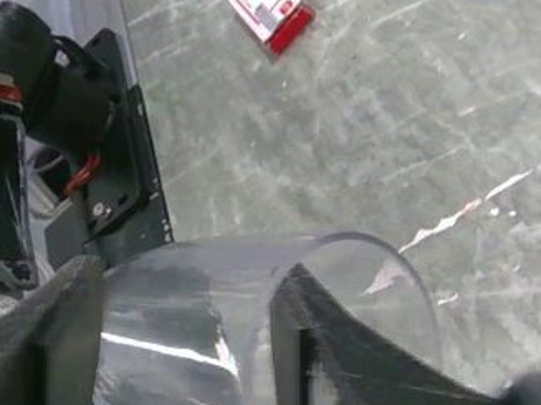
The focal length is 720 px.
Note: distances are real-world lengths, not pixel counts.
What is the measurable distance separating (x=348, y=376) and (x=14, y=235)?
0.24 m

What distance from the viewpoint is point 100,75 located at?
58.2 cm

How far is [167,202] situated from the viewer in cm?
50.4

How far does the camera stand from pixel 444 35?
0.41 m

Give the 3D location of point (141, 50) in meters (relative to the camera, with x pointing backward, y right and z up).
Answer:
(-0.591, -0.109, 0.127)

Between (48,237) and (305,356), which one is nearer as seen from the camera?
(305,356)

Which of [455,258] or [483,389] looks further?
[455,258]

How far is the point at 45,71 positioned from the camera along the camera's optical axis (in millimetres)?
496

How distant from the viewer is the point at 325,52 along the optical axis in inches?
17.99

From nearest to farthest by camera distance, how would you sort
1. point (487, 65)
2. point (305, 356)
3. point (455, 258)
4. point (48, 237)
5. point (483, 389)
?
point (305, 356)
point (483, 389)
point (455, 258)
point (487, 65)
point (48, 237)

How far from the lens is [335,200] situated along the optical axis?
412 mm

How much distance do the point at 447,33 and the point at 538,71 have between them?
0.06 m

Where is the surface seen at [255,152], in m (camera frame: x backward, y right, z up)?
(-0.465, -0.011, 0.032)

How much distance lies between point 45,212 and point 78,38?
17.9 cm

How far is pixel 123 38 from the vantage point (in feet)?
2.01

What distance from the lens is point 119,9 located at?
2.078ft

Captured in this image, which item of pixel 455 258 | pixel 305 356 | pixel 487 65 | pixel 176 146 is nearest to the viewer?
pixel 305 356

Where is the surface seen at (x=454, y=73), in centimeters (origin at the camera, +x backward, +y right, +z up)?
(-39.2, 9.7, 6.9)

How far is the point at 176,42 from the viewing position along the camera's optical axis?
0.56 metres

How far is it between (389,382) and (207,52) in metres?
0.47

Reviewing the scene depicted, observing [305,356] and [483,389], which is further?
[483,389]

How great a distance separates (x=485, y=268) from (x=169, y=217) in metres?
0.23

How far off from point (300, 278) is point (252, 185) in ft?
1.08
